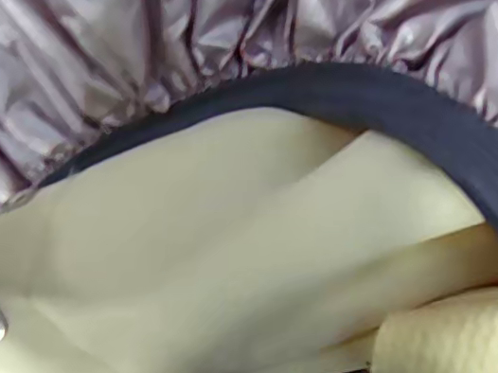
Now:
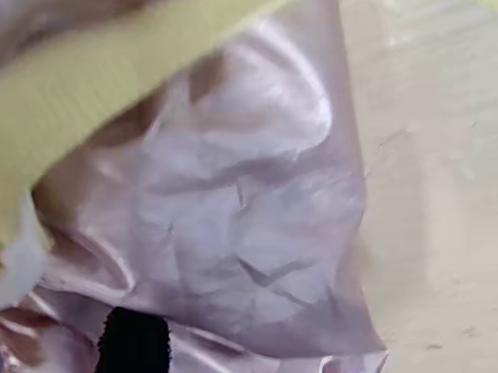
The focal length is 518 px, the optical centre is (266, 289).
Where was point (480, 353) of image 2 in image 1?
out of view
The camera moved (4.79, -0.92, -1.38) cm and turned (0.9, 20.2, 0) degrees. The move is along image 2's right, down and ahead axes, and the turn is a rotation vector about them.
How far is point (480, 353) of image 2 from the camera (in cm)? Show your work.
In image 1: out of view, so can't triangulate
Depth ≈ 29.0 cm
